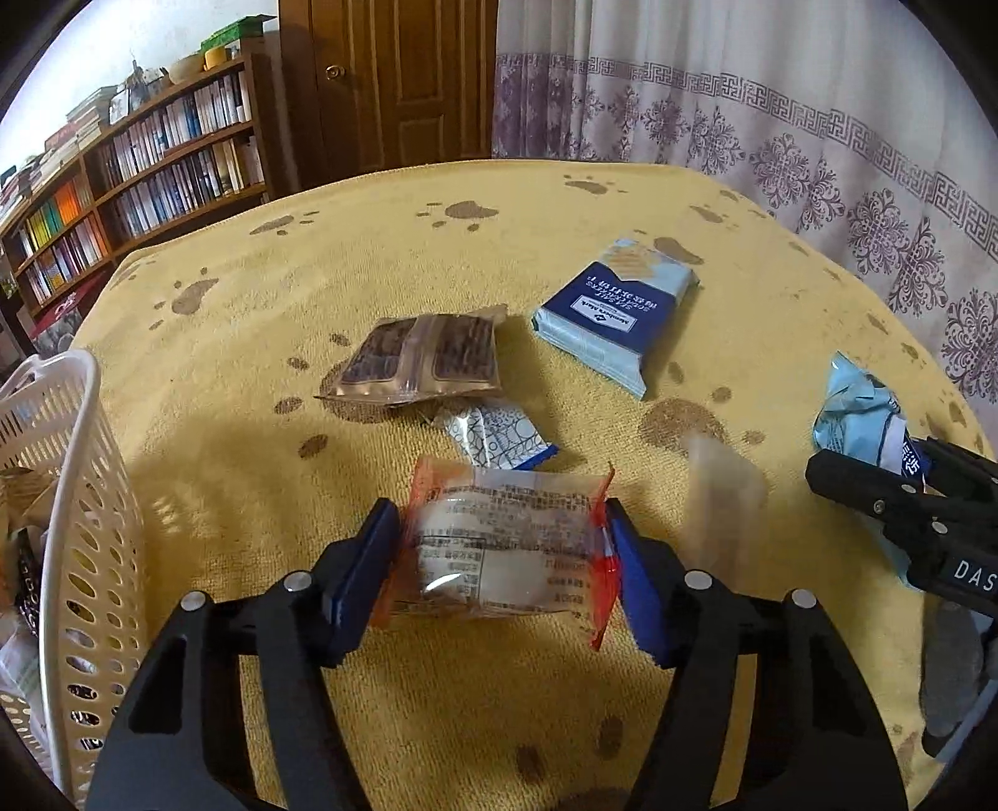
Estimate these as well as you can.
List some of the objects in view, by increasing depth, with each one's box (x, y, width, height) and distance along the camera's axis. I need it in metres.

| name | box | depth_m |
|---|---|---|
| white blue candy wrapper | [433, 399, 125, 71] | 0.131 |
| brown snack packet | [319, 304, 187, 102] | 0.136 |
| blue snack packet | [533, 238, 164, 161] | 0.171 |
| book | [241, 136, 23, 49] | 0.932 |

